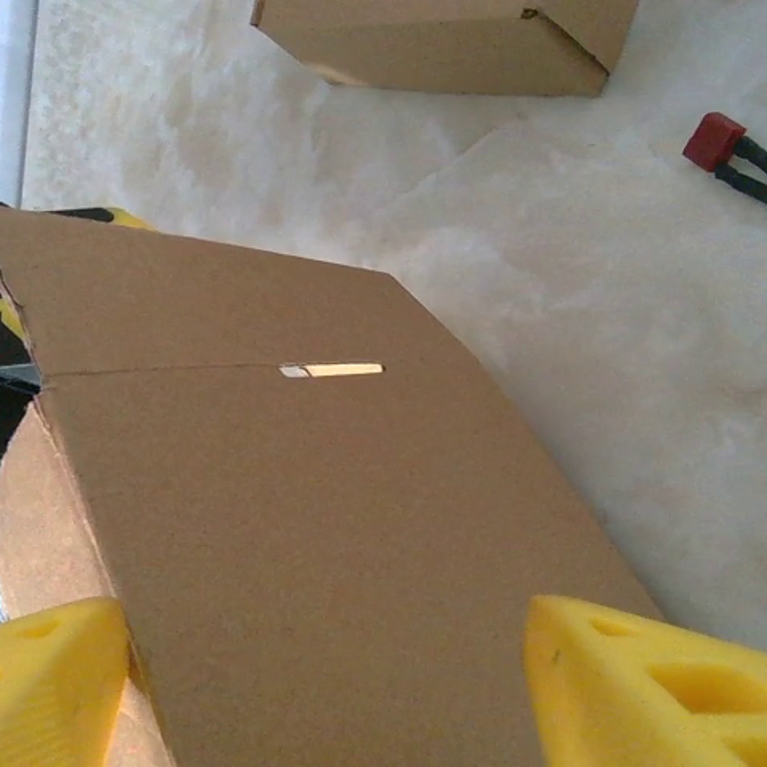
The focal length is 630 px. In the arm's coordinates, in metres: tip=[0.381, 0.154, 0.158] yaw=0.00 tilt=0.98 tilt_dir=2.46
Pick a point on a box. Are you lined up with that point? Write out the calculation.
Box: at (437, 47)
Spot straight below the gripper: (687, 538)
Gap right in the picture ~ -0.057 m
Gap up in the picture ~ 0.169 m
Picture right, in the arm's axes = (cos(yaw), sin(yaw)) = (cos(0.00), sin(0.00)) = (1.000, 0.000)
Picture up, in the arm's axes = (-sin(yaw), cos(yaw)) = (0.000, 1.000)
Move = gap right * picture right + gap up * picture up = -0.057 * (1.000, 0.000) + 0.169 * (0.000, 1.000) = (-0.057, 0.169) m
New position = tip + move = (0.381, 0.154) + (-0.057, 0.169) = (0.324, 0.323) m
Length of the move = sqrt((-0.057)**2 + 0.169**2) = 0.178 m
Lined up (within 0.02 m)? 0.178 >= 0.02, so no
